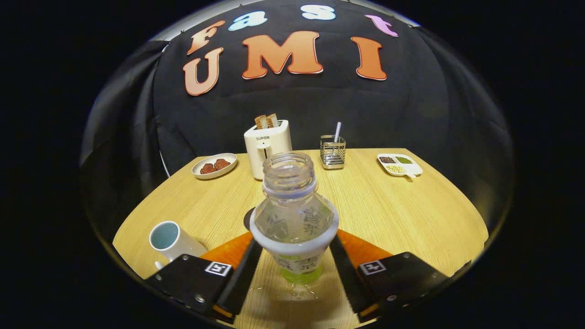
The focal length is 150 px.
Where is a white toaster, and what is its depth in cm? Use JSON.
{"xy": [267, 140], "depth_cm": 37.3}
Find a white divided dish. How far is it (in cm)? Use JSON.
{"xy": [413, 169], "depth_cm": 39.0}
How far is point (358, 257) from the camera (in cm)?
8.3
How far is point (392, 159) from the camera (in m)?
0.476
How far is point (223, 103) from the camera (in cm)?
60.3
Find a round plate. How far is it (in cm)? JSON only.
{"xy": [228, 156], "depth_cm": 59.9}
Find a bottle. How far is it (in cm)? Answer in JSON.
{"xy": [295, 217], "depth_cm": 9.1}
